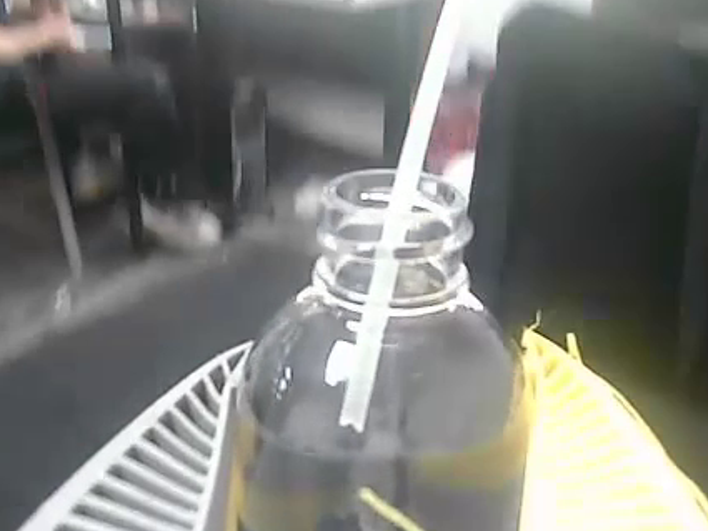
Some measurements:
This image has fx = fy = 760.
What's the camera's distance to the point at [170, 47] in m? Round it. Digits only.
2.36

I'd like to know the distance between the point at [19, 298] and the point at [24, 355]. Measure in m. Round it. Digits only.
1.47

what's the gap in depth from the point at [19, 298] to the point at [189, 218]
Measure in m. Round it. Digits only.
0.41

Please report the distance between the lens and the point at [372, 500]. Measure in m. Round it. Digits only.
0.10

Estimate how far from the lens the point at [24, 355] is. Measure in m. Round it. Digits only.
0.53

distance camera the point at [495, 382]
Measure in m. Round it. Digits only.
0.11

